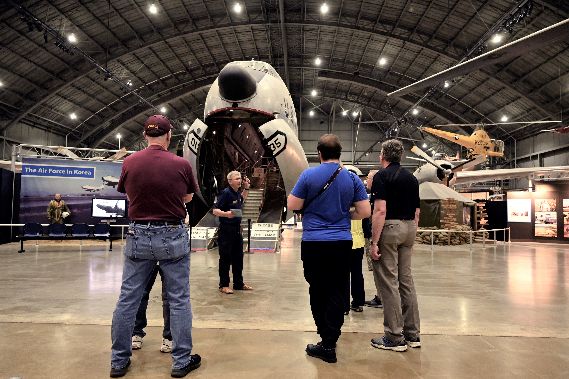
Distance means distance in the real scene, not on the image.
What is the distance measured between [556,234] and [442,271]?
13526mm

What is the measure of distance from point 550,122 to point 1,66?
27475 millimetres

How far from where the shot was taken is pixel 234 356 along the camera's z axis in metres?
2.54

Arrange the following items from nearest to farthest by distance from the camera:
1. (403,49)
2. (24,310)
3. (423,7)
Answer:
(24,310) → (423,7) → (403,49)

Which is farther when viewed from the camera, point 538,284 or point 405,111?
point 405,111

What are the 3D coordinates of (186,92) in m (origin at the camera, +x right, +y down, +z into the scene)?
(-7.64, -7.51, 25.22)

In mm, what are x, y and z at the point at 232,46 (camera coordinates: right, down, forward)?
(-3662, -9954, 22616)

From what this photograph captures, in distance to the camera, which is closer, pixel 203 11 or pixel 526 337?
pixel 526 337

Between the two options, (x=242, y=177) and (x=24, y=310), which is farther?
(x=242, y=177)

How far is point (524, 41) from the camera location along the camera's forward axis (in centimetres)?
721

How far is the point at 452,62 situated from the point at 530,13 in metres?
5.74

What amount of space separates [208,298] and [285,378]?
239cm

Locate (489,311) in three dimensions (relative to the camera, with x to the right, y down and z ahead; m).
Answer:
(2.47, 1.47, 3.90)

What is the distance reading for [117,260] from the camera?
7.73 metres

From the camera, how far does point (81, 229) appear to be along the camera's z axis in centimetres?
996

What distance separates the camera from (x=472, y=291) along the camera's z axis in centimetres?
496

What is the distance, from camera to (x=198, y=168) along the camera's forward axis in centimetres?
1005

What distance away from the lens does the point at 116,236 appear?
12021mm

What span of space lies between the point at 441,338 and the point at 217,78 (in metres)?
9.91

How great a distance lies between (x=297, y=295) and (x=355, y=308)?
912 mm

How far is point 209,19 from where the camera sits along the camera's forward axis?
63.5 feet

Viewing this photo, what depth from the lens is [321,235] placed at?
2564 millimetres

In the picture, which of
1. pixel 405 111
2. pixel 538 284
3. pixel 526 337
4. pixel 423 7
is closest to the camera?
pixel 526 337
